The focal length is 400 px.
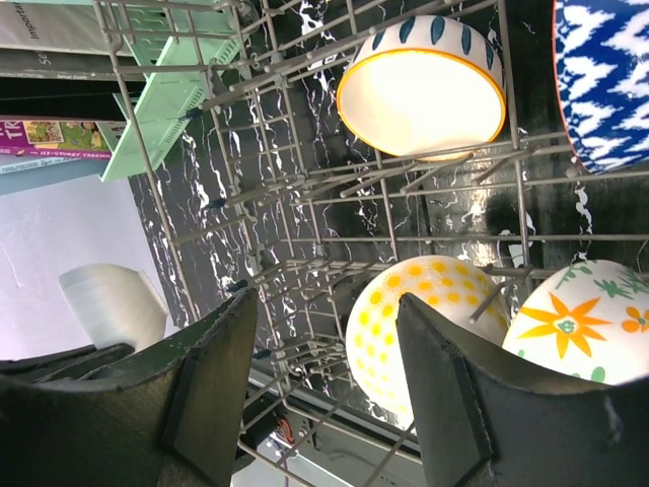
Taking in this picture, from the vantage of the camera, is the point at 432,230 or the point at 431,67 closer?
the point at 431,67

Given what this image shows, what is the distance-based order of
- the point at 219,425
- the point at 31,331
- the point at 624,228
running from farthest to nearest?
1. the point at 31,331
2. the point at 624,228
3. the point at 219,425

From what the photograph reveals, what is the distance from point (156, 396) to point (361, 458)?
578 mm

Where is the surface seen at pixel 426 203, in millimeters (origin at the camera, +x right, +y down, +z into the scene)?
(89, -40, 360)

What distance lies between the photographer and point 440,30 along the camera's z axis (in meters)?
0.222

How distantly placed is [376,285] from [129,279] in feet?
0.772

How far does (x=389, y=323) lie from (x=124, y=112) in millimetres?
422

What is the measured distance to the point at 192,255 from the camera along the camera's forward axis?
0.679m

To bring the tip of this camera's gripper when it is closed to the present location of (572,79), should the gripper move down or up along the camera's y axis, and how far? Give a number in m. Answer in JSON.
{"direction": "up", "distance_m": 0.084}

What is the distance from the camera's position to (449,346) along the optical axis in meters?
0.091

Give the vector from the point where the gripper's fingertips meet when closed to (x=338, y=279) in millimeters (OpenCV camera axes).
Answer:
(13, 16, 297)

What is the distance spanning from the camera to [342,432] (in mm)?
575

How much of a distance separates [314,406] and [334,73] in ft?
1.526

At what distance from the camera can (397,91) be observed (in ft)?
0.952

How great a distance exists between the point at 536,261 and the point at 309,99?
26.0 cm

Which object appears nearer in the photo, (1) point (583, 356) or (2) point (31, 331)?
(1) point (583, 356)

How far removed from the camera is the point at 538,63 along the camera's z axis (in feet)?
0.877

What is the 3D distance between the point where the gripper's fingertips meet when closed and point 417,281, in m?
0.123

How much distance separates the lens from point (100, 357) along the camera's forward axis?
32.5cm

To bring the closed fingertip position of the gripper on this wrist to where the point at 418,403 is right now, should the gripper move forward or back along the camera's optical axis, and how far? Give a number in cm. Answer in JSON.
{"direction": "back", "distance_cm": 3.3}

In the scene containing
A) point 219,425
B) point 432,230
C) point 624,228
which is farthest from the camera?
point 432,230

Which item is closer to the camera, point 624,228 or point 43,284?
point 624,228

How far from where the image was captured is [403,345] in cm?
14.0

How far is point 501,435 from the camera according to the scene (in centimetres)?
6.0

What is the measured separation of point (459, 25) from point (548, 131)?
0.105 meters

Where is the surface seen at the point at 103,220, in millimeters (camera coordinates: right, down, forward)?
(-412, -50, 722)

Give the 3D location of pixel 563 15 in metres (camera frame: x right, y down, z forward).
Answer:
(0.088, -0.087, 0.147)
